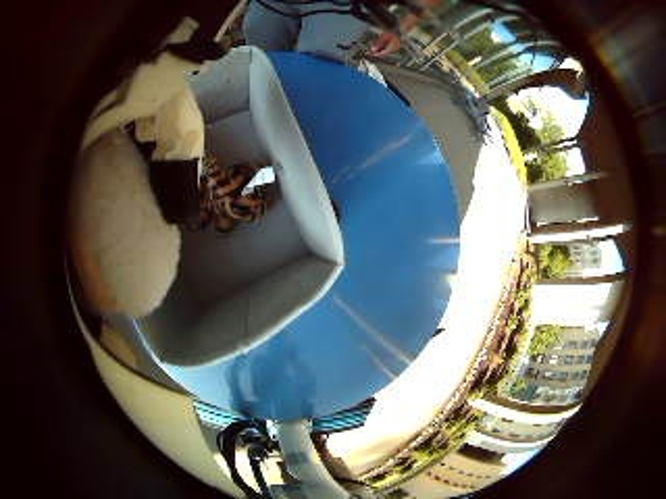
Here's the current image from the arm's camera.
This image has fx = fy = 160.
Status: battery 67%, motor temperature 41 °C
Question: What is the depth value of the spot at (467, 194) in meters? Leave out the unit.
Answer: 2.18

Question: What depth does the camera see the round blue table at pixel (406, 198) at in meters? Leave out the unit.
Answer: 0.39

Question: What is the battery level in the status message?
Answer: The battery level is 67%.

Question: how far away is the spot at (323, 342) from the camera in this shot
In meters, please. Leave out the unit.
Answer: 0.28

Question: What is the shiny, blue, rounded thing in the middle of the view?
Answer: A blue table

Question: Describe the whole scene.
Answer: The view is round and distorted, with dark edges, as if through a fisheye lens. A pale grey open box sits on a glossy tabletop, with pale gripper parts reaching in from the left. Bright sunlight, greenery and buildings can be seen along the right side.

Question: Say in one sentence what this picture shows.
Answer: A fisheye view shows an open container with a striped item inside it, resting on a shiny surface in a sunny place.

